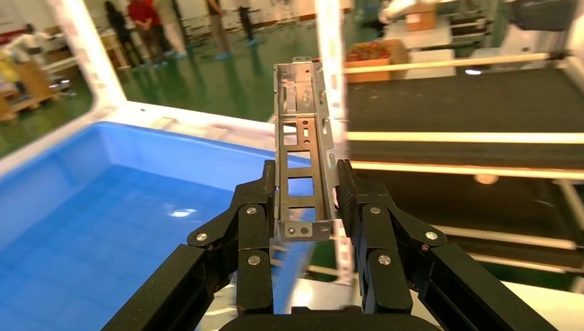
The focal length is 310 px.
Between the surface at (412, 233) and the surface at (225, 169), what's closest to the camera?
The surface at (412, 233)
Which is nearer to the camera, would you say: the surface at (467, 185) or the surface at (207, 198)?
The surface at (207, 198)
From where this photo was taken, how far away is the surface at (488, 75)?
Approximately 50.5 inches
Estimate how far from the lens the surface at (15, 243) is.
Approximately 13.7 inches
